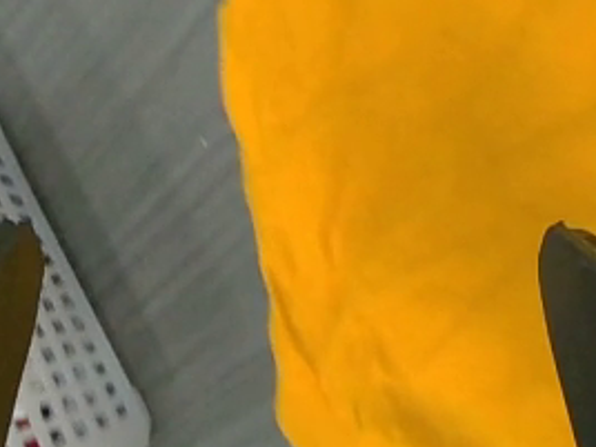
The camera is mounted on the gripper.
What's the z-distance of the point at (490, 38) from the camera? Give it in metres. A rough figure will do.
0.27 metres
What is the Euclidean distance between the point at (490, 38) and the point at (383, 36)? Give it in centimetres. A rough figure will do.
4 centimetres
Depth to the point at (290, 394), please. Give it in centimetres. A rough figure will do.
33 centimetres
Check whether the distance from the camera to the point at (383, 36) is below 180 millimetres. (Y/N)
N
